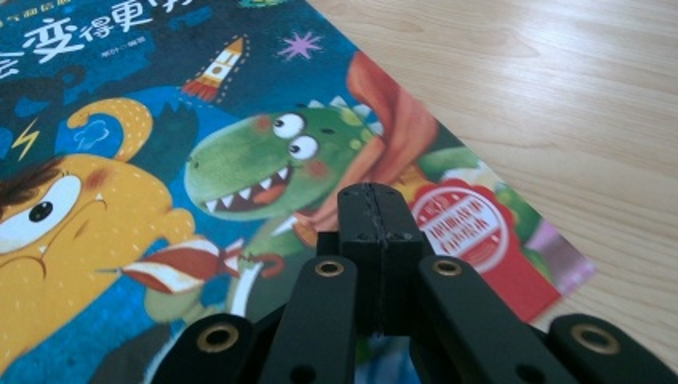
<question>Nearer to camera: the spot at pixel (85, 80), or the spot at pixel (274, 207)?</question>
<answer>Closer: the spot at pixel (274, 207)</answer>
<question>Work out how far the cover at pixel (160, 160) is from the camera's viewpoint. In inches, please.</question>
<answer>It's 5.6 inches away.</answer>
<question>Checking: how far is the cover at pixel (160, 160) from the spot at pixel (520, 53) (inches)?</question>
<answer>Around 7.7 inches, point to point.</answer>
<question>Work out whether the spot at pixel (520, 53) or the spot at pixel (376, 247) is the more distant one.</question>
<answer>The spot at pixel (520, 53).</answer>
<question>Straight-line distance, the spot at pixel (34, 141) to the spot at pixel (376, 247) (inches)?</question>
<answer>Approximately 6.3 inches.</answer>
